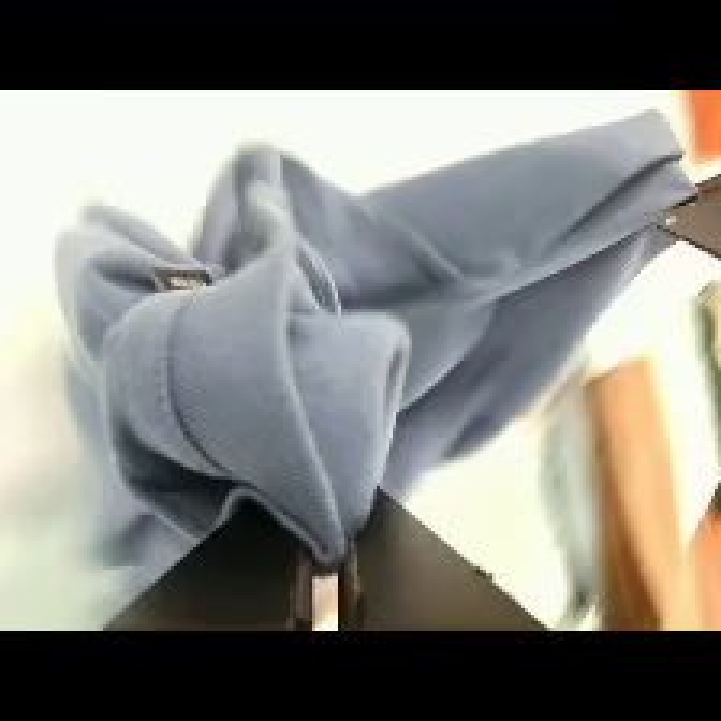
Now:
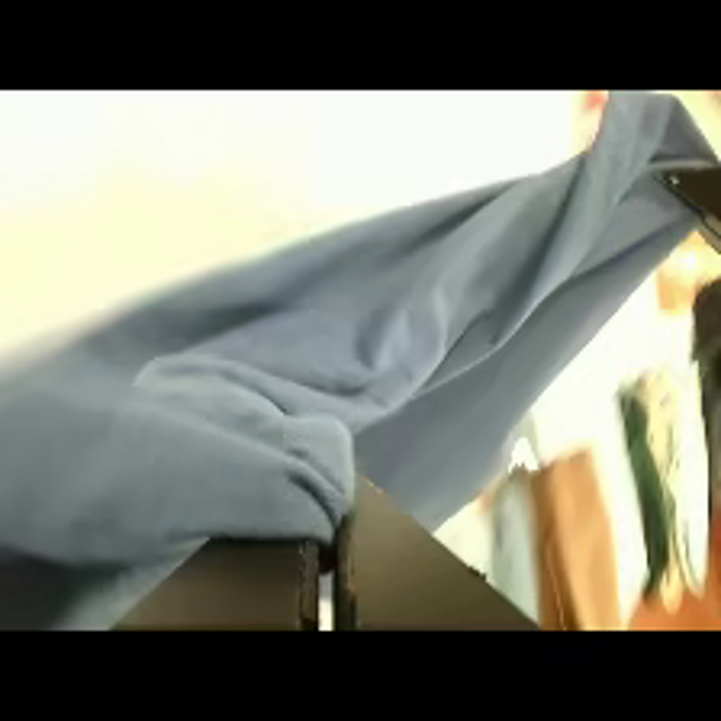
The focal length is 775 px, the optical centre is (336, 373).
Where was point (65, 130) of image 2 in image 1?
out of view
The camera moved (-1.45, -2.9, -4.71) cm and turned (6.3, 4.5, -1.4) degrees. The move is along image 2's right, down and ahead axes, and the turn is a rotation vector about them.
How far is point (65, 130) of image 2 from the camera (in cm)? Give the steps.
Match in image 1: out of view, so can't triangulate
Depth ≈ 42.1 cm
